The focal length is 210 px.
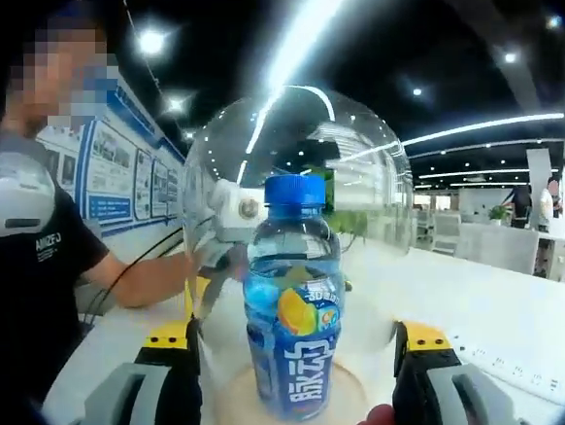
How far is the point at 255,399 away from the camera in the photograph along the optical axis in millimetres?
142

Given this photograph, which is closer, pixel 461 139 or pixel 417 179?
pixel 461 139

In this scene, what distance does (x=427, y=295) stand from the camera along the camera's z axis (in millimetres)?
378

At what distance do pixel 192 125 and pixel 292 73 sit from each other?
2.450 meters

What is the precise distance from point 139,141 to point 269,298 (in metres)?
3.448

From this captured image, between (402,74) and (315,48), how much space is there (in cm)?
121.5

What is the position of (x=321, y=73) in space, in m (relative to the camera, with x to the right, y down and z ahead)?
(0.496, -1.924, 2.329)

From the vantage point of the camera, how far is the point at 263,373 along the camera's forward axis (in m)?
0.120

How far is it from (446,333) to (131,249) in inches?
127.99

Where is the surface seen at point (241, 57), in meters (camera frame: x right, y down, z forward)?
(-0.566, -1.982, 2.055)

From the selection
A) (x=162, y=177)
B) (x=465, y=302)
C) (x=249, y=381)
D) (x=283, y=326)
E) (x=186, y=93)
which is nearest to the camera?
(x=283, y=326)

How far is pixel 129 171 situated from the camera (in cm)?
228.7

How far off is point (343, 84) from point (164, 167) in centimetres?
366.7

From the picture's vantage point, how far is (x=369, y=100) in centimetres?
274.8

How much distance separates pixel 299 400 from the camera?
0.108m

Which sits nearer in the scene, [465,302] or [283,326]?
[283,326]

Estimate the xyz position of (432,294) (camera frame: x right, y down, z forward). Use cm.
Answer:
(36.6, 19.7, 37.7)

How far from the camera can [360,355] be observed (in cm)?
22.0

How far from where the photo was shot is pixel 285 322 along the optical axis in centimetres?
10.4

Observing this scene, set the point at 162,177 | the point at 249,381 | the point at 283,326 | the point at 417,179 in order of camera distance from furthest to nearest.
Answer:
1. the point at 417,179
2. the point at 162,177
3. the point at 249,381
4. the point at 283,326

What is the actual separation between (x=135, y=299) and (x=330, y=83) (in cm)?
317.8

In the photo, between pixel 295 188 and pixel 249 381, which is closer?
pixel 295 188

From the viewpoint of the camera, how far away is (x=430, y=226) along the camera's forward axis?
13.046 ft
